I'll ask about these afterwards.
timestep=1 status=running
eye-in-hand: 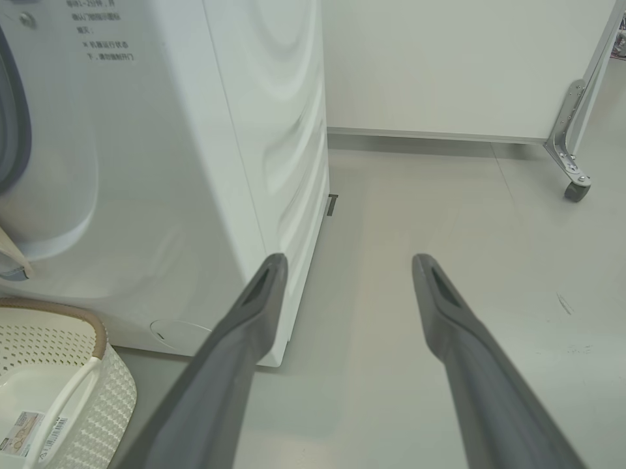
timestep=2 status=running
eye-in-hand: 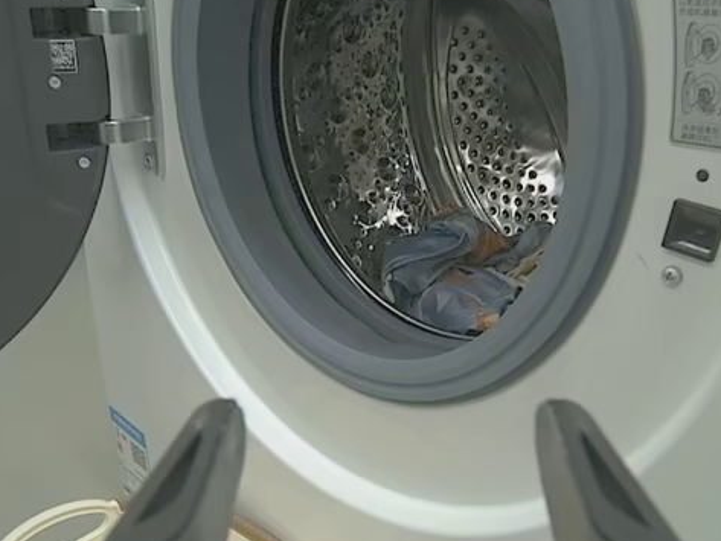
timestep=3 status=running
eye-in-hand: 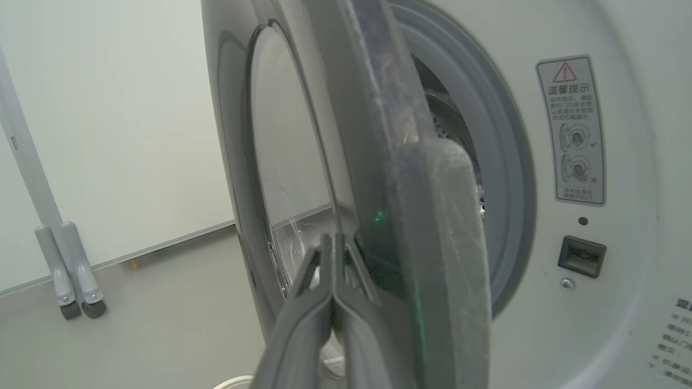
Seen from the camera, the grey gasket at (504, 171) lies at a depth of 23.6 centimetres.
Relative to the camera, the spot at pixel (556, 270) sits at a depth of 22.6 centimetres.
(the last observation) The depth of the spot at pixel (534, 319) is 24.4 centimetres.
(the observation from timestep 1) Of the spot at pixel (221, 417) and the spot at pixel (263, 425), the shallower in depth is the spot at pixel (221, 417).
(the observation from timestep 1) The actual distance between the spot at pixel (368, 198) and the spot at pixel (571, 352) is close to 52.9 centimetres.
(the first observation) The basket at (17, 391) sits 48.0 centimetres from the camera.
